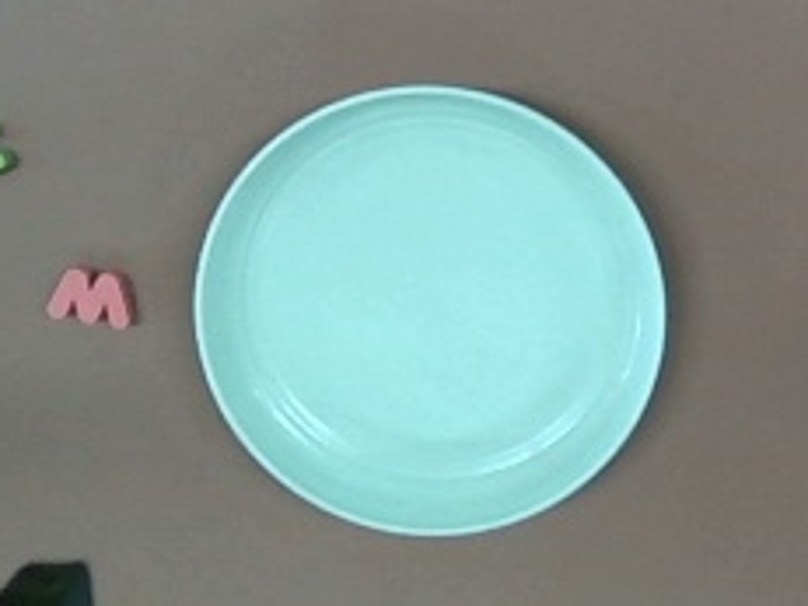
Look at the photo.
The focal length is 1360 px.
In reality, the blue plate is twenty centimetres wide.
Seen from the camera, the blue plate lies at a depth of fifty-nine centimetres.
